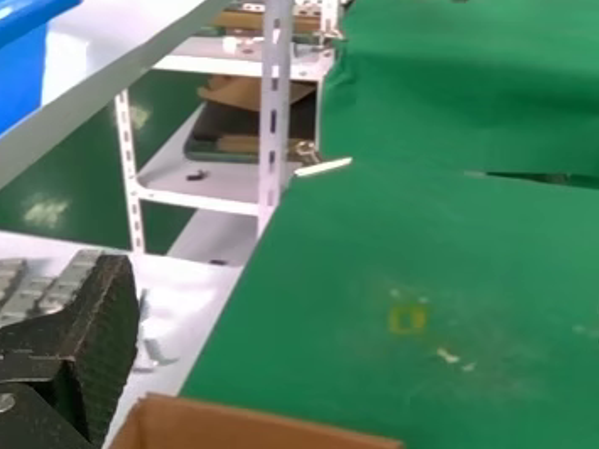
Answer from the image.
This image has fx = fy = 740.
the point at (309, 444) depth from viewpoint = 48 centimetres.
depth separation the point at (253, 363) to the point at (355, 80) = 88 centimetres.
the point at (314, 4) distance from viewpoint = 166 centimetres.
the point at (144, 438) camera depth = 51 centimetres.
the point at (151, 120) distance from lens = 256 centimetres.
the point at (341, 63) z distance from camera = 148 centimetres.
